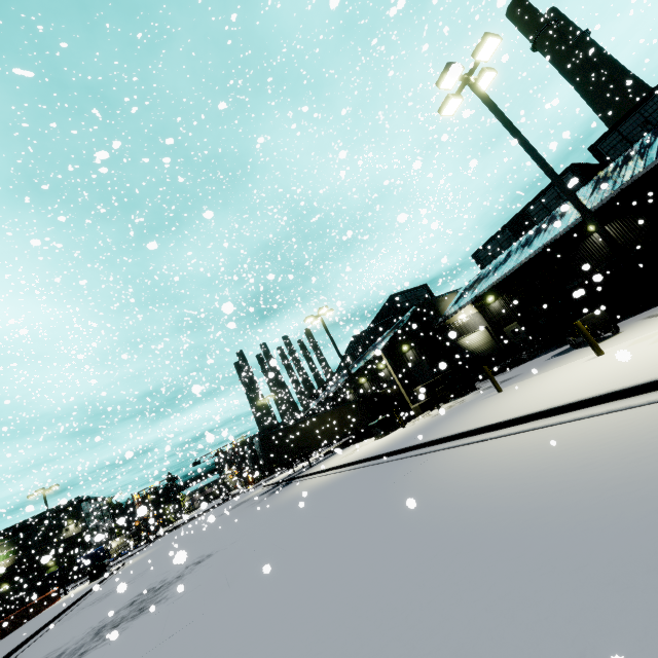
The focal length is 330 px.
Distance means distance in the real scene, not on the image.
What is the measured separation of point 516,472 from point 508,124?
408 inches

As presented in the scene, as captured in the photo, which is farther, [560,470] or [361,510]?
[361,510]

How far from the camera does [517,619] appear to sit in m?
2.61

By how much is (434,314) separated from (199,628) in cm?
2631

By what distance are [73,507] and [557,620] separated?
315 feet

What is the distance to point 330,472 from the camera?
18828 millimetres

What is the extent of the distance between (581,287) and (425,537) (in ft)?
69.8

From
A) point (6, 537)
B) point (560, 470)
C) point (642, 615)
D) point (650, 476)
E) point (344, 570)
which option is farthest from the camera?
point (6, 537)

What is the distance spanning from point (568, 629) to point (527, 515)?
1.85 m

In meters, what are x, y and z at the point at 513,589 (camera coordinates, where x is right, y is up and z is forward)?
(1.65, -2.33, 2.94)

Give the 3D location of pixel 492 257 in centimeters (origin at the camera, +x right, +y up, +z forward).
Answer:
(1569, 684, 3148)

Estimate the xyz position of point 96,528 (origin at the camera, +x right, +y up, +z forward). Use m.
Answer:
(-53.84, -46.23, 76.06)

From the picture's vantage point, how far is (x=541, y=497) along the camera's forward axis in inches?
168

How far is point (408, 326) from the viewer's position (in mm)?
30672

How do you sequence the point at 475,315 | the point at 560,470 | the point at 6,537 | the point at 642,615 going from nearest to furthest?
1. the point at 642,615
2. the point at 560,470
3. the point at 475,315
4. the point at 6,537

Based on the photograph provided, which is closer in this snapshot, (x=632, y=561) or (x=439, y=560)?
(x=632, y=561)

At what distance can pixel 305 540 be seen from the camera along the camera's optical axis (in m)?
8.03

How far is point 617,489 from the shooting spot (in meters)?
3.58

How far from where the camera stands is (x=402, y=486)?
324 inches

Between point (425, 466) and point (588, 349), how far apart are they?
9837 mm

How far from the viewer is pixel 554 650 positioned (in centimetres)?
221

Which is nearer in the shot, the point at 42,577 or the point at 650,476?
the point at 650,476

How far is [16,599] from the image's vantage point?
41.4m
